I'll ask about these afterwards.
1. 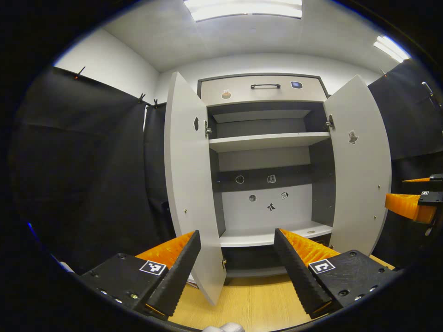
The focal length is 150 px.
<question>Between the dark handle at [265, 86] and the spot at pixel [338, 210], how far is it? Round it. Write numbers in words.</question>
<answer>Twenty-four inches.</answer>
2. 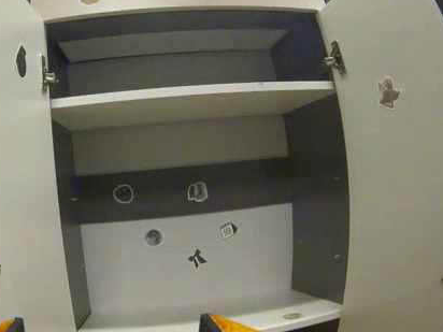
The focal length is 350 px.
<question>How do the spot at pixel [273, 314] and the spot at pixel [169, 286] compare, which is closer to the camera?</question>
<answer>The spot at pixel [273, 314].</answer>
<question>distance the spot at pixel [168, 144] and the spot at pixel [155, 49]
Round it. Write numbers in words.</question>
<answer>Nine inches.</answer>
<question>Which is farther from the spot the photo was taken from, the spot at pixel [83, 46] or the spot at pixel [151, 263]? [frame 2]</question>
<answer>The spot at pixel [151, 263].</answer>
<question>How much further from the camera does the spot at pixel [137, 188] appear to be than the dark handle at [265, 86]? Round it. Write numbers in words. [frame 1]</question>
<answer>Nineteen inches.</answer>
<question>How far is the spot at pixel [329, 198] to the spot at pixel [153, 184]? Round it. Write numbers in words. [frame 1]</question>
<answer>Forty-five inches.</answer>
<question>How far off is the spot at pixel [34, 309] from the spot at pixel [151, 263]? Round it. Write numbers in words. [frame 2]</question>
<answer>Eighteen inches.</answer>
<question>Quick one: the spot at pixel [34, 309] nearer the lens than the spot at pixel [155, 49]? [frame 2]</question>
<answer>Yes.</answer>
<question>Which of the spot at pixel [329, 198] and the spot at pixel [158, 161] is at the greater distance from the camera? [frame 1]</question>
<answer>The spot at pixel [158, 161].</answer>
